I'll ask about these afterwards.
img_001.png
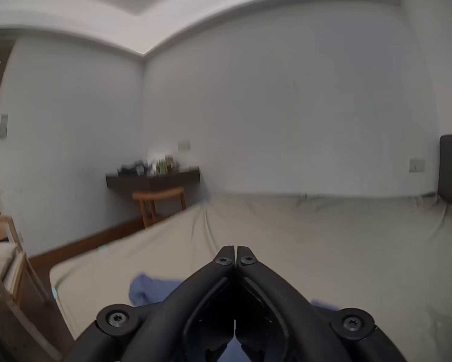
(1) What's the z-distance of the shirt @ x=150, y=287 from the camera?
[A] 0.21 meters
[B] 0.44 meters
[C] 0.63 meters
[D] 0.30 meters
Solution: B
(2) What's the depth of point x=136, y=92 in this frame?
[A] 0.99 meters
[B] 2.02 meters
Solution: B
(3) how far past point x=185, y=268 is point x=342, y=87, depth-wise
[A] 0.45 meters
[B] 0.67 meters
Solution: A
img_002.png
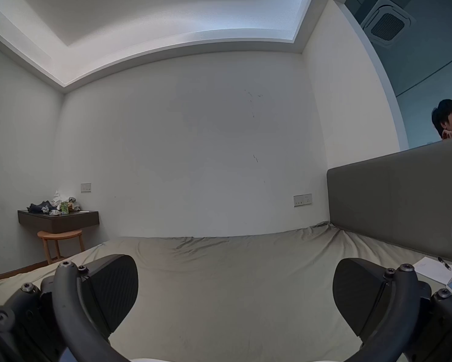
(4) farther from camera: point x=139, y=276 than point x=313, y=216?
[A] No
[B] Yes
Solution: A
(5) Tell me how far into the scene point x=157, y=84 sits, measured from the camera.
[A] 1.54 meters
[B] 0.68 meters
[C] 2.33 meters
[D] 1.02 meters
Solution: A
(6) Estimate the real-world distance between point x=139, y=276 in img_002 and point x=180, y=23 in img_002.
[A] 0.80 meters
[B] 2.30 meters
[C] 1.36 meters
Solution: B
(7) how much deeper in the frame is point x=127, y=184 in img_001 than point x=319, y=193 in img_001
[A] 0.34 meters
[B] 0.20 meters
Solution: B
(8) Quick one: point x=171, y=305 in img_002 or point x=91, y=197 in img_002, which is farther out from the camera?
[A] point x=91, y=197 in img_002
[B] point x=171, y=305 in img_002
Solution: A
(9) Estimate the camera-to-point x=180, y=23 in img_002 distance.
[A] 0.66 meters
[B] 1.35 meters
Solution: B
